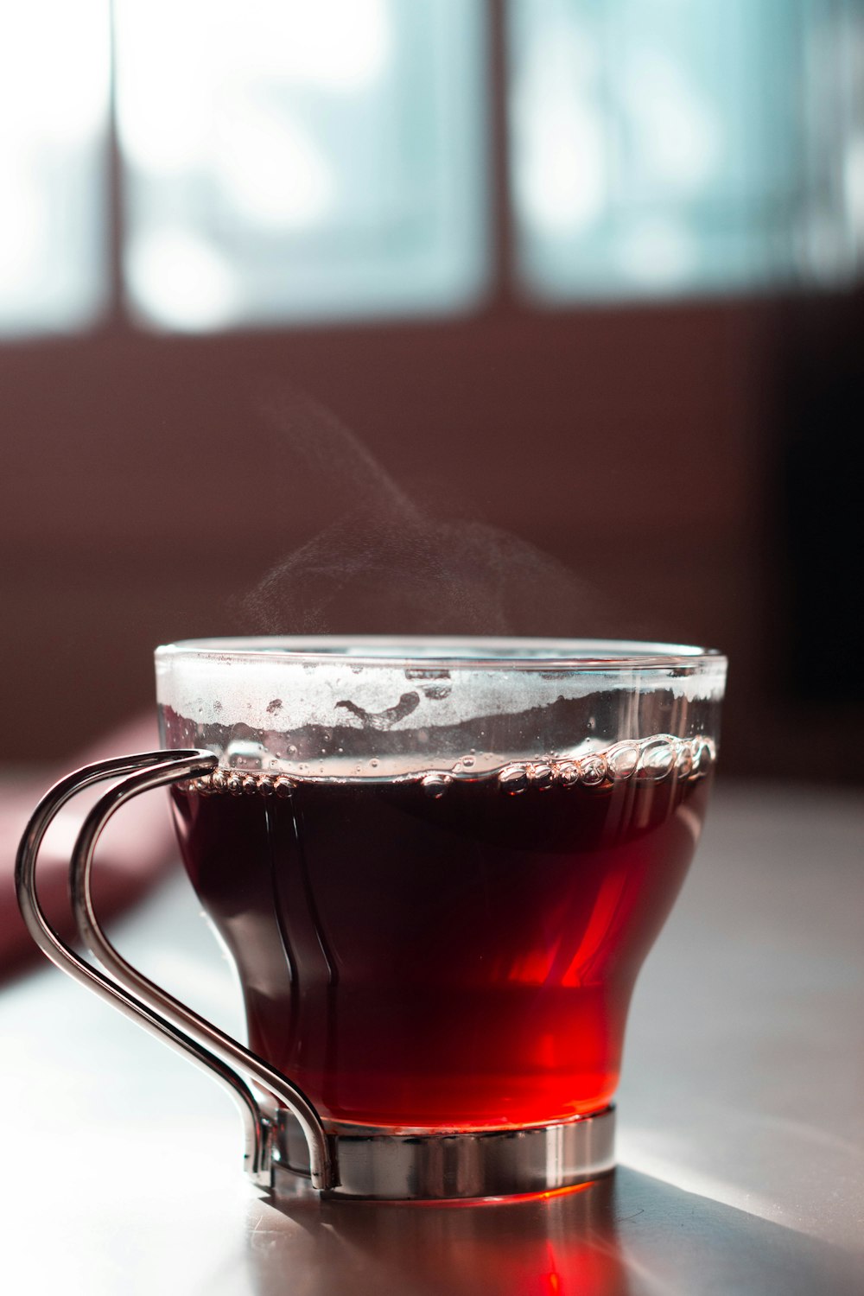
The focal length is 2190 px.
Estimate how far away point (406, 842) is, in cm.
32.1
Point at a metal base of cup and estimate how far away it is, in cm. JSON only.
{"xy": [451, 1161], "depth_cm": 31.9}
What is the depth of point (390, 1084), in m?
0.33
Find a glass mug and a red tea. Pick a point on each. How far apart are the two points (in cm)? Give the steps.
Glass mug: pixel (416, 891), depth ≈ 32.1 cm
Red tea: pixel (441, 935), depth ≈ 32.1 cm
Difference in the image plane ≈ 0.8 cm
Depth difference = 32.1 − 32.1 = 0.0 cm
Distance = √(difference in the image plane² + depth difference²) = √(0.8² + 0.0²) = 0.8 cm
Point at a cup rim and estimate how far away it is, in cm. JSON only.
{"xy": [447, 651], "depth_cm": 39.4}
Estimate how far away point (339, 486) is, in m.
0.38
